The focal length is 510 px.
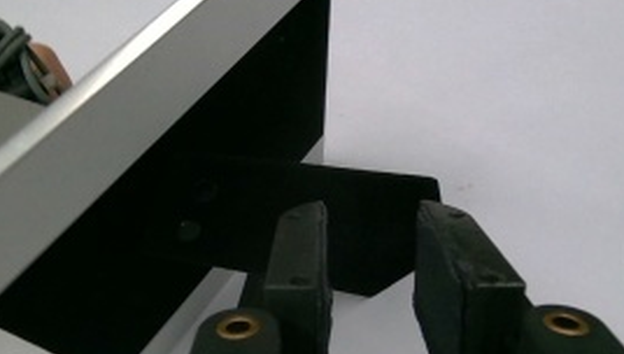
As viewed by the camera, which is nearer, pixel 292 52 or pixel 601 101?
pixel 292 52

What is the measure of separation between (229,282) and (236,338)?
186 millimetres

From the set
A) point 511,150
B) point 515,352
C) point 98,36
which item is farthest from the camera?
point 98,36

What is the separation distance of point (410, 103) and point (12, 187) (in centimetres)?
24.3

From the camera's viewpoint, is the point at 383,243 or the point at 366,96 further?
the point at 366,96

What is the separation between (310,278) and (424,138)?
0.232 meters

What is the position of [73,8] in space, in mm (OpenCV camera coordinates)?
(-206, -145, 452)

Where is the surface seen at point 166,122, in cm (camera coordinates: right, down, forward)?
(-4.1, -1.5, 14.7)

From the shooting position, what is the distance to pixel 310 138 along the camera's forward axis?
249 mm

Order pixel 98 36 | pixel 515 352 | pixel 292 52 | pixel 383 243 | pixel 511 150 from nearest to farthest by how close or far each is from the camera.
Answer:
pixel 515 352 < pixel 383 243 < pixel 292 52 < pixel 511 150 < pixel 98 36

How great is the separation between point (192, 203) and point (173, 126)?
27mm

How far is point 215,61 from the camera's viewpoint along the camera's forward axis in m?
0.154

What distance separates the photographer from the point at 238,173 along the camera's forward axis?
0.539 ft

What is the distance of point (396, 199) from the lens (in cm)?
15.7

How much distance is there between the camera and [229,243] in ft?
0.527

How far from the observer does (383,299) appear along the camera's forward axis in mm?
239

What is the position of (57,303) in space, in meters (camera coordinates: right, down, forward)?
(-0.071, 0.036, 0.141)

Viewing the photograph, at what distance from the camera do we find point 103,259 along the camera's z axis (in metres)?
0.150

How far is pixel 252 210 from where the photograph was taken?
6.38 inches

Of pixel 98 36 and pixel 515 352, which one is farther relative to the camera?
pixel 98 36

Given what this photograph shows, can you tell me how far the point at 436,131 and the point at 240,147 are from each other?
5.72 inches

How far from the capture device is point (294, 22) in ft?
0.598

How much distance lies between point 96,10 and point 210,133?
0.337m
